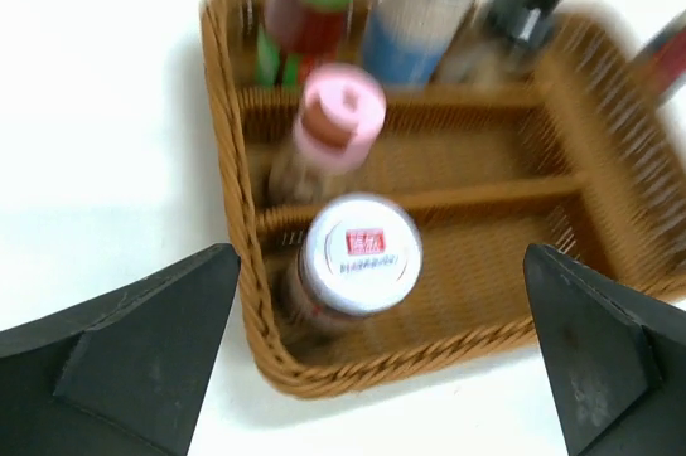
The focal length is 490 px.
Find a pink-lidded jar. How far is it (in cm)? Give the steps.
Pixel: (343, 102)
Opposite edges: (293, 126), (366, 156)
Apparent span = √((366 - 293)² + (156 - 126)²) = 79 px
Actual span ≈ 4.7 cm
Distance from the camera = focal length · actual span / apparent span = 490 · 4.7 / 79 = 29.2 cm
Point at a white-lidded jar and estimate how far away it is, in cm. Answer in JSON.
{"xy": [357, 263], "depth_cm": 25.9}
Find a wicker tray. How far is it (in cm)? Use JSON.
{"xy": [561, 159], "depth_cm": 41.8}
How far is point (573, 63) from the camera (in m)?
0.529
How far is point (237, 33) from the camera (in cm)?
37.4
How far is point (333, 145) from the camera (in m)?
0.279
